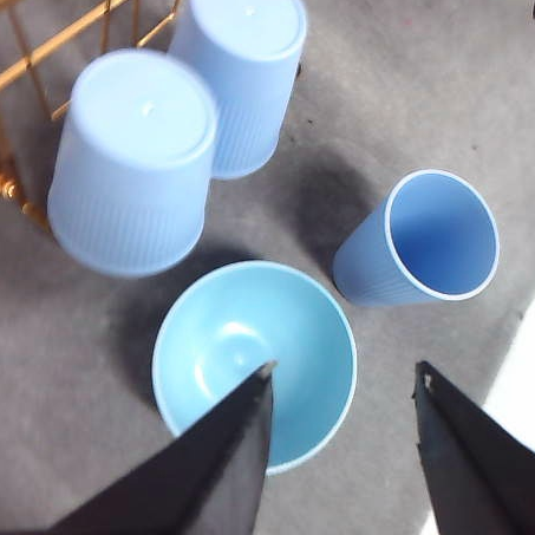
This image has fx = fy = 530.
Is the cup at [422, 243] found to the left or right of the rack at [6, 99] in this wrist-cam image?
A. left
B. right
Answer:
B. right
Which is it in the photo: is the cup at [422, 243] up or down from the rack at [6, 99]?
A. down
B. up
Answer:
A. down
Is the cup at [422, 243] less wide than 7 centimeters?
A. No
B. Yes
Answer:
A. No
